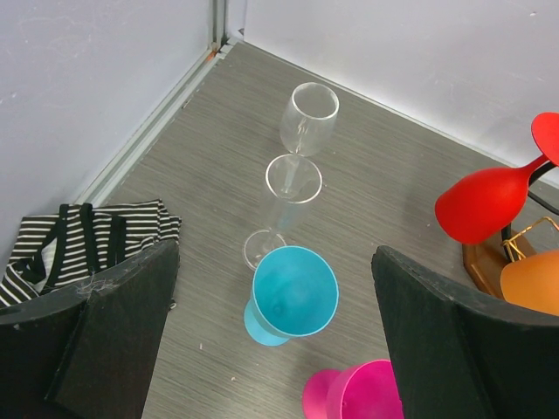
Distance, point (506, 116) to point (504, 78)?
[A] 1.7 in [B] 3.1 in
B
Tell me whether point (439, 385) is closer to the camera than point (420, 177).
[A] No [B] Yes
B
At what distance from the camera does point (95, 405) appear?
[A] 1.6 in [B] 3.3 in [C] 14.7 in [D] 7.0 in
B
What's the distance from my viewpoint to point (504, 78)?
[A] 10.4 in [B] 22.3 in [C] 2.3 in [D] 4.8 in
B
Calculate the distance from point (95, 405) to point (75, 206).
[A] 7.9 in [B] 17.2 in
B
